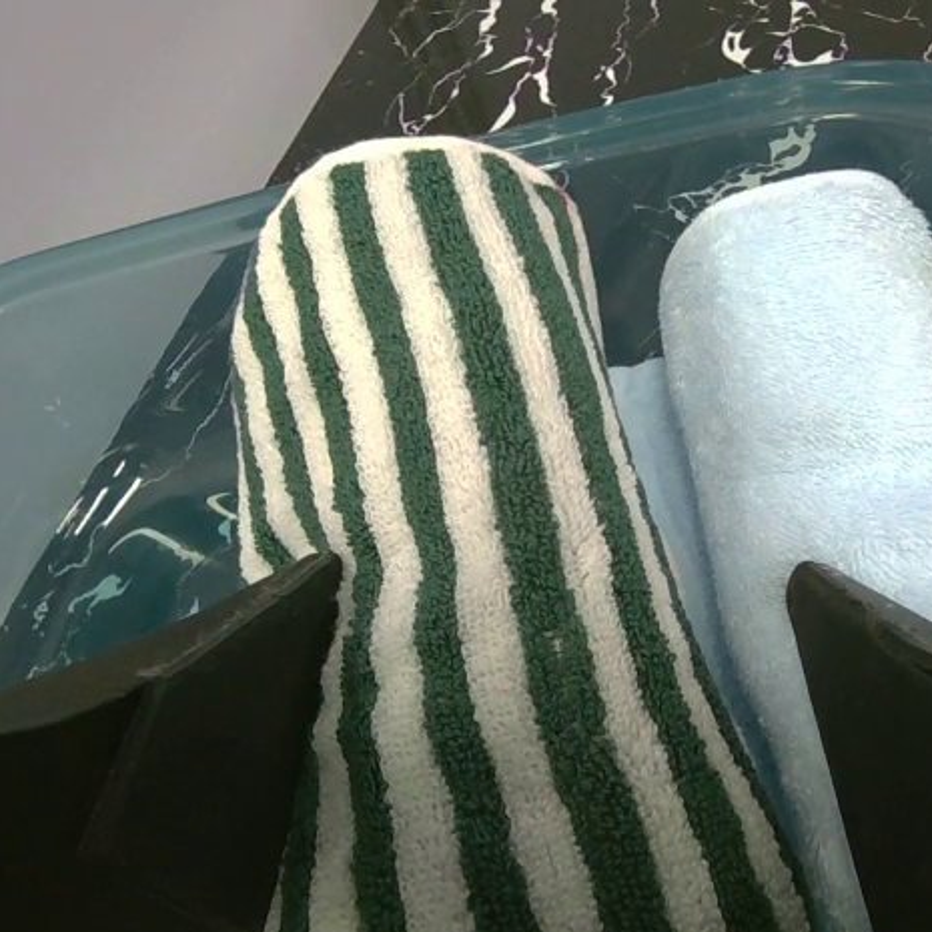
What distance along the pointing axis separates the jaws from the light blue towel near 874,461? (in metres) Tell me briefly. 0.020 metres more.
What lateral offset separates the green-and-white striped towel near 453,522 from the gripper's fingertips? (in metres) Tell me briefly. For the green-and-white striped towel near 453,522: 0.019 metres to the left.
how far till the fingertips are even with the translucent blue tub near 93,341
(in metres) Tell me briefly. It's 0.117 metres.
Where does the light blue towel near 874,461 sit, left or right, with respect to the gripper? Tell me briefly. Pretty sure it's right.
